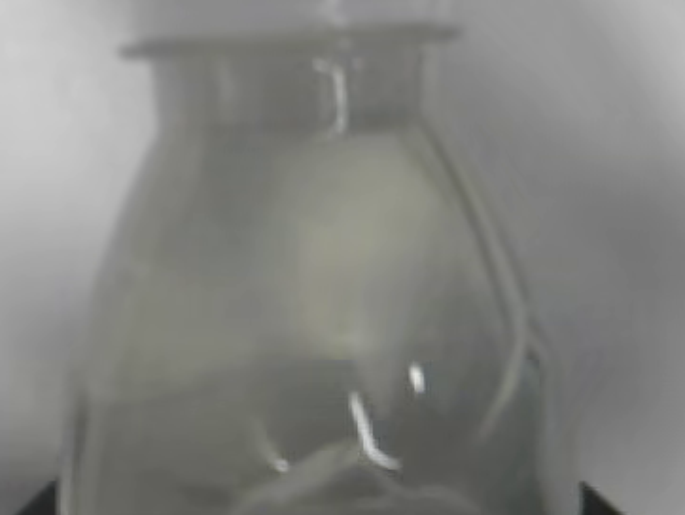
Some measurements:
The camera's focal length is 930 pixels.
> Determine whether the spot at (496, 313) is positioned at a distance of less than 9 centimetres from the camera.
Nope
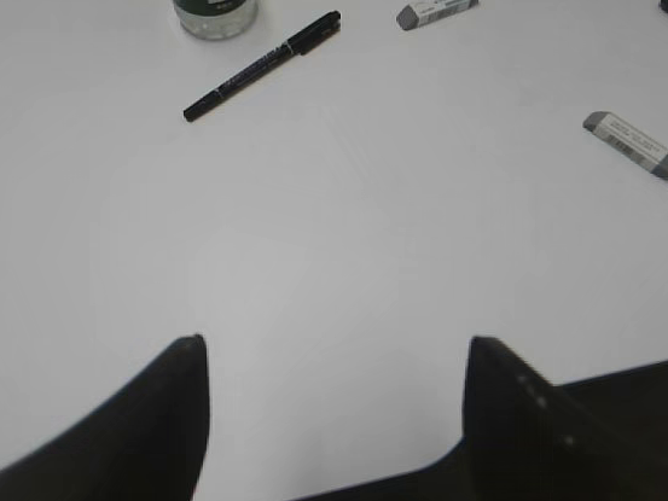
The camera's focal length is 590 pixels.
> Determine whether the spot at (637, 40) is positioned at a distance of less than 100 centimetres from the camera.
Yep
